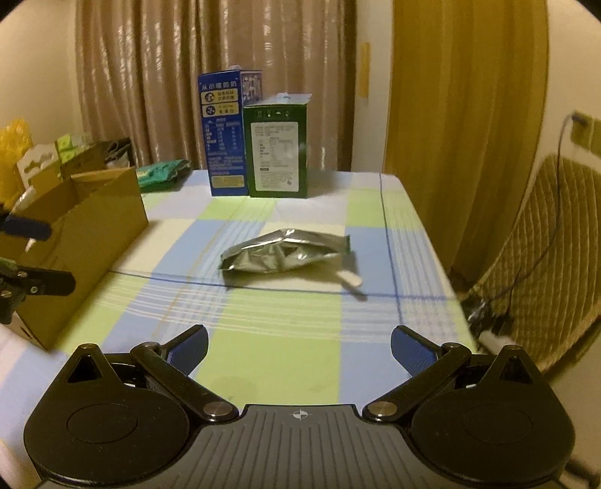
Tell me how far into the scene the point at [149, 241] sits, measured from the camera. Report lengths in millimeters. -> 468 millimeters
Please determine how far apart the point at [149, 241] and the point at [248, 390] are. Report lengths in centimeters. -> 35.4 centimeters
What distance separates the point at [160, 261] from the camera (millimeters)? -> 422 millimeters
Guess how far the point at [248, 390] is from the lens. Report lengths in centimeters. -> 25.2 centimeters
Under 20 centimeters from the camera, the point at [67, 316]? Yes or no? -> no
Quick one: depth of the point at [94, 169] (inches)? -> 43.7 inches
